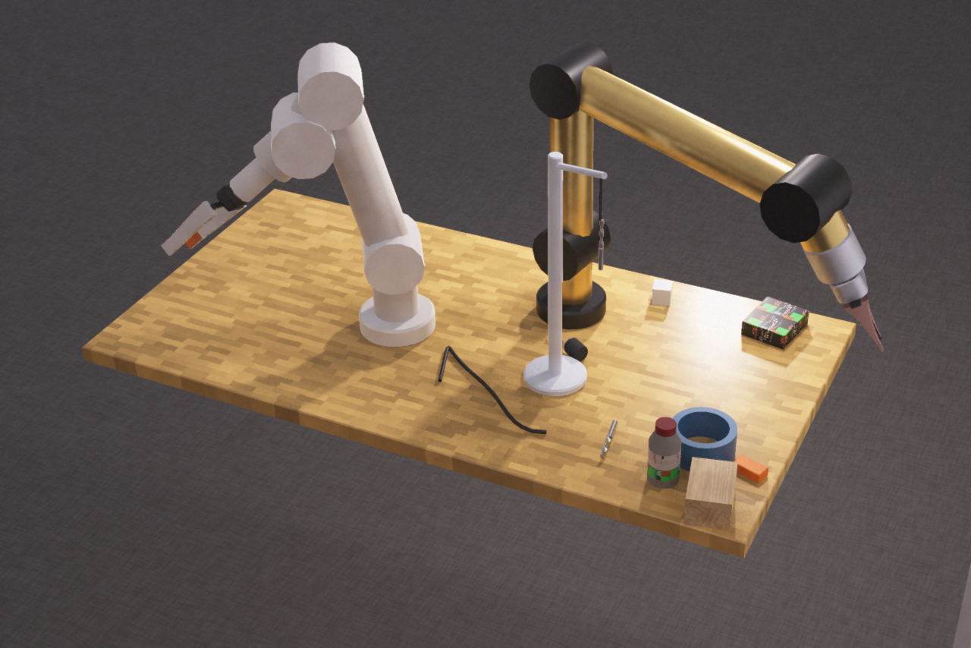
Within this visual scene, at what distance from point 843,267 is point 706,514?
39.2 centimetres

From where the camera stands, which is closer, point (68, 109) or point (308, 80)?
point (308, 80)

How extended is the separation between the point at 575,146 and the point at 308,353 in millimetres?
557

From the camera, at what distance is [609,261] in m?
4.327

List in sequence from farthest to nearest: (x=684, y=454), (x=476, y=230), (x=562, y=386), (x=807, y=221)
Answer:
1. (x=476, y=230)
2. (x=562, y=386)
3. (x=684, y=454)
4. (x=807, y=221)

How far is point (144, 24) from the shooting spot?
19.202 ft

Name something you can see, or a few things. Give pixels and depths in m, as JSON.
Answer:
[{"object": "block", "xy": [751, 469], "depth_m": 2.175}]

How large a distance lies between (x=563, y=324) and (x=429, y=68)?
3107 millimetres

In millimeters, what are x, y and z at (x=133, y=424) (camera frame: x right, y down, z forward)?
(-880, 251, 3750)

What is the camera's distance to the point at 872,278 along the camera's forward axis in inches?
165.96

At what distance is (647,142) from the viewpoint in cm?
220.1

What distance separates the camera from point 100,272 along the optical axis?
14.264 ft

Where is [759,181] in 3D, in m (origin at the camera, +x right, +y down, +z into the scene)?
(0.378, -0.196, 2.067)

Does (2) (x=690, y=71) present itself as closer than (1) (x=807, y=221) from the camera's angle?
No

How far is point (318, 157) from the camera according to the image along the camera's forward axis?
2270 mm

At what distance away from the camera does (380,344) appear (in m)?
2.479

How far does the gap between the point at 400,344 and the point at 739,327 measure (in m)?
0.566

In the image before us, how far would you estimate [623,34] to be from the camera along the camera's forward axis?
5.656 meters
